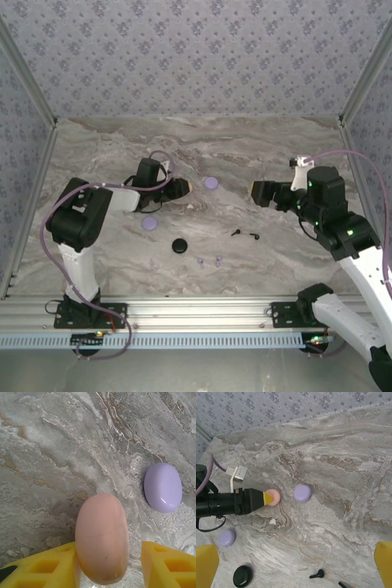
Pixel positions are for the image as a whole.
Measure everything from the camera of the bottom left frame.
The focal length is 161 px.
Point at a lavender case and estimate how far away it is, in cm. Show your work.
Location: (163, 487)
Opposite edges: (162, 462), (162, 512)
Apparent span = 512 − 462 = 50 px
True span ≈ 4.7 cm
Distance from the camera = focal length × true span / apparent span = 161 × 4.7 / 50 = 15.1 cm
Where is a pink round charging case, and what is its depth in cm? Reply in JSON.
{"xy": [102, 539], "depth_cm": 7.2}
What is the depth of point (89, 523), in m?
0.075
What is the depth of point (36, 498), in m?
0.088
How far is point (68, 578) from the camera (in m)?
0.065
